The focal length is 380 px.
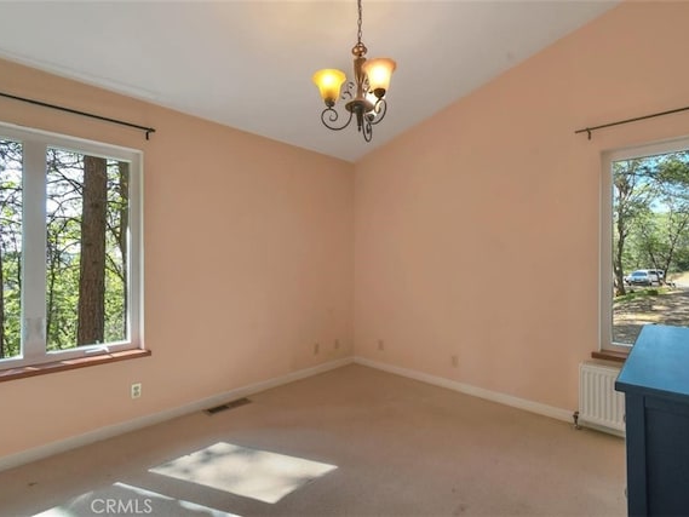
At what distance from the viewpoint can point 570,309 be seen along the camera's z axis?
10.1ft

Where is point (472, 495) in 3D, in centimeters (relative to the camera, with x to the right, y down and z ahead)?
(74, 136, 213)

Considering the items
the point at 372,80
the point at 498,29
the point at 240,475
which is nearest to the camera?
the point at 372,80

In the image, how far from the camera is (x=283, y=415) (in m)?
3.23

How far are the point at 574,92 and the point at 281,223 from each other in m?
2.92

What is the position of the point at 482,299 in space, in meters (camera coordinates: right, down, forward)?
(1.35, 0.40, 3.62)

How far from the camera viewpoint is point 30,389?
2.56 metres

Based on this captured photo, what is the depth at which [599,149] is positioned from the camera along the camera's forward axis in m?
2.92

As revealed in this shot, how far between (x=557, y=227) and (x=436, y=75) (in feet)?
5.54

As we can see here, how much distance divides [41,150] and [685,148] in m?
4.55

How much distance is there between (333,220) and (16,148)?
2.89 metres

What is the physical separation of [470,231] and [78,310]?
3408 millimetres

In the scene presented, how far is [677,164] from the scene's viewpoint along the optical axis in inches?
106

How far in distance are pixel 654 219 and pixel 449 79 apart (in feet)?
6.66

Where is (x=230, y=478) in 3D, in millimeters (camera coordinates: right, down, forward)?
(-697, 1355, 2330)

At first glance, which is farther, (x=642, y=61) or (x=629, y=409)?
(x=642, y=61)

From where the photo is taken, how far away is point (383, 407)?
3388 mm

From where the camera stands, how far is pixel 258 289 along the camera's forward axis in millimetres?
3833

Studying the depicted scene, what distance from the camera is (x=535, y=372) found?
129 inches

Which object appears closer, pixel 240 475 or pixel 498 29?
pixel 240 475

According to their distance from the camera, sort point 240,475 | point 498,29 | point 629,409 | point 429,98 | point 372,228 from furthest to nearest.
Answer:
point 372,228 → point 429,98 → point 498,29 → point 240,475 → point 629,409

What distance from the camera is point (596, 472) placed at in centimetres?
232

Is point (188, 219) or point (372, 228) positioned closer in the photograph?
point (188, 219)
